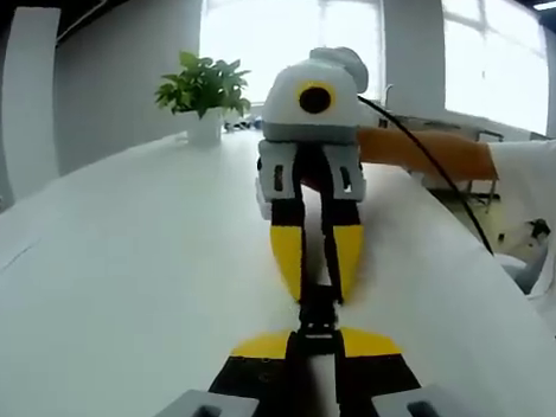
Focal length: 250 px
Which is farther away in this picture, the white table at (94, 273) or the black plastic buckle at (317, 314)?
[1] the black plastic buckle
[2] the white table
[2] the white table
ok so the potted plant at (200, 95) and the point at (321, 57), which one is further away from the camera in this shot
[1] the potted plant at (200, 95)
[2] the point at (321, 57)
[1] the potted plant at (200, 95)
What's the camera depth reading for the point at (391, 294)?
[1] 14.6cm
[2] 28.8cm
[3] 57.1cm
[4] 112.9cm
[1] 14.6cm
